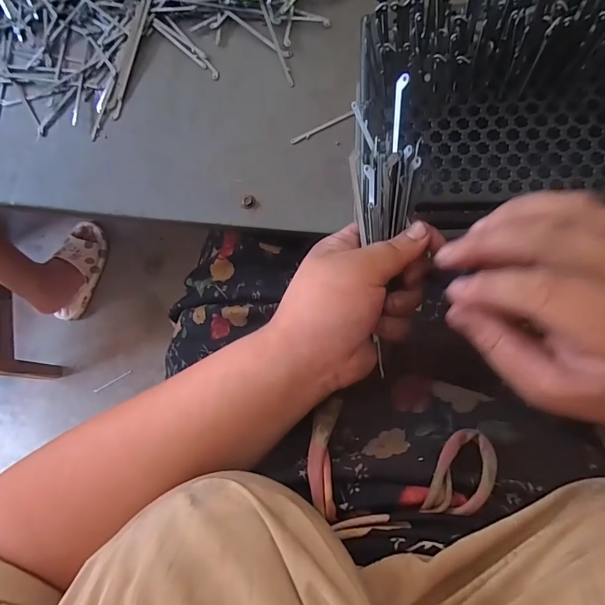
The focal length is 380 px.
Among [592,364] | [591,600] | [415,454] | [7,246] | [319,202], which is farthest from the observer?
[7,246]

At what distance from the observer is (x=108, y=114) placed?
1.325ft

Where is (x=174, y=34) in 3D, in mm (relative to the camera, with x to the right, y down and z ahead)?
(-132, -277, 397)

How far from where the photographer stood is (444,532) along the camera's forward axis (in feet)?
0.64

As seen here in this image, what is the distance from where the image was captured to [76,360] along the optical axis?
931 mm

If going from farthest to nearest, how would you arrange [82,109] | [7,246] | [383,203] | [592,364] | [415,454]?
[7,246] → [82,109] → [383,203] → [415,454] → [592,364]

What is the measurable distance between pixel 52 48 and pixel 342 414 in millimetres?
490

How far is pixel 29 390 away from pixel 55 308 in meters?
0.23

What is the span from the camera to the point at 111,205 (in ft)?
1.30

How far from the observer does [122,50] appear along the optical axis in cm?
40.3

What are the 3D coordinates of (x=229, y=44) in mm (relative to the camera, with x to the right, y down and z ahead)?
(-74, -261, 390)

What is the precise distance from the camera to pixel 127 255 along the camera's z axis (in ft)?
3.00

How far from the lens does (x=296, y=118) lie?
14.63 inches

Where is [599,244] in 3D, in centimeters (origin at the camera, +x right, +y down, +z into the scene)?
(13.3, -2.6, 17.2)

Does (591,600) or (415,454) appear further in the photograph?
(415,454)

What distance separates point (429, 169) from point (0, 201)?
42.9 cm

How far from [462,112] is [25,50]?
0.47m

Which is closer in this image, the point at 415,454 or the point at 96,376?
the point at 415,454

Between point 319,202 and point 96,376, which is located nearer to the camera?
point 319,202

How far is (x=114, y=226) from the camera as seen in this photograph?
94.1 centimetres

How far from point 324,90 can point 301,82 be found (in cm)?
2.5

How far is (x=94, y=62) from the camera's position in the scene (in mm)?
409

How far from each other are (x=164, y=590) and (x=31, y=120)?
18.71 inches
